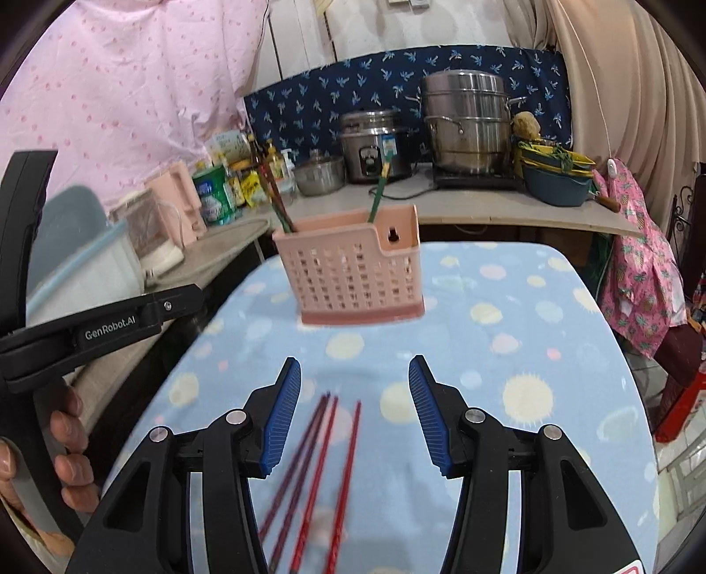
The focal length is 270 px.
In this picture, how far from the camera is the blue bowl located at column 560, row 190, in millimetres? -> 527 millimetres
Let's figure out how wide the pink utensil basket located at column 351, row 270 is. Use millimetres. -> 179 millimetres
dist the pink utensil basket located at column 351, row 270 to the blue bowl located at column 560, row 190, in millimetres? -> 623 millimetres
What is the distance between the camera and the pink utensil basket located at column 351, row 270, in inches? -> 13.5 inches
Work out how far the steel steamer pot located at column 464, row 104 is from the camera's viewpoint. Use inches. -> 22.2 inches
